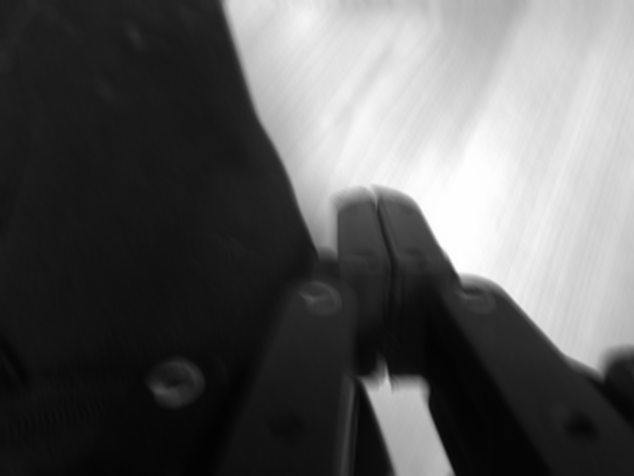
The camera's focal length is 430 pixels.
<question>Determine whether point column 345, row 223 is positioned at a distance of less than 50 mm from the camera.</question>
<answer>nope</answer>
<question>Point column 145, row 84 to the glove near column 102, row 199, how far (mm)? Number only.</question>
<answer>42</answer>
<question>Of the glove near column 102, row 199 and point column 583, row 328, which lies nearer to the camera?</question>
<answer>glove near column 102, row 199</answer>
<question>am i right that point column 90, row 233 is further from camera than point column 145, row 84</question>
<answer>nope</answer>
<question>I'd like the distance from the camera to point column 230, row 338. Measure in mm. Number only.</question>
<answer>99</answer>
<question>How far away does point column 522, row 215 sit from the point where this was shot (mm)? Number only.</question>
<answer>134</answer>
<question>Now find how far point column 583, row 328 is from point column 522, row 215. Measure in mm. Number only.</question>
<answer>39</answer>
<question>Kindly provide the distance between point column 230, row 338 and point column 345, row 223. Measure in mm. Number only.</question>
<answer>37</answer>
